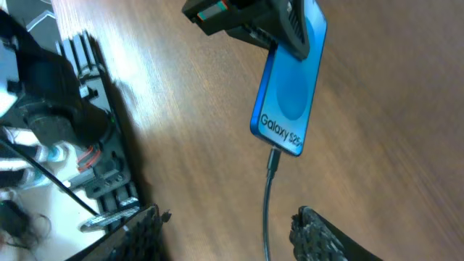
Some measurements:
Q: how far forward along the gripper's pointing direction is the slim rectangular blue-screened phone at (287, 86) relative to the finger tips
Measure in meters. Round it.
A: Close to 0.13 m.
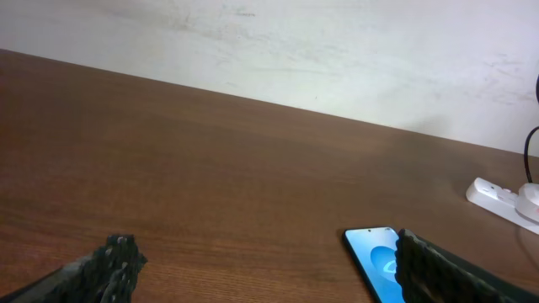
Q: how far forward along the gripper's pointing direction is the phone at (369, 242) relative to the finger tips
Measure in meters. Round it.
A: Close to 0.17 m.
